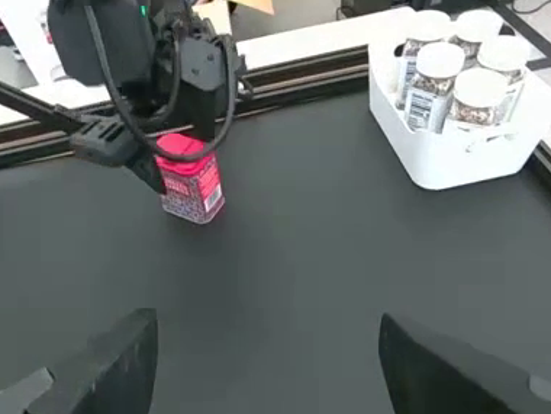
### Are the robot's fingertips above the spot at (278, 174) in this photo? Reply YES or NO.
NO.

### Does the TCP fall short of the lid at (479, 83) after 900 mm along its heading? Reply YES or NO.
NO

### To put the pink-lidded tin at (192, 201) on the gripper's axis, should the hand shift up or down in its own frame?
The gripper should go down.

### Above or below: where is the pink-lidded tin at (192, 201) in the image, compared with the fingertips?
The pink-lidded tin at (192, 201) appears above the fingertips in the image.

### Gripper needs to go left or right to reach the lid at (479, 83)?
Right, as far as I can tell.

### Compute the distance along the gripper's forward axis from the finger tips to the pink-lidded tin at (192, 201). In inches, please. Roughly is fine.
I'd say 16 in.

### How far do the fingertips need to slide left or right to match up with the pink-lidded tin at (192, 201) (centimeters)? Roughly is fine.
Estimate: 5 cm left.

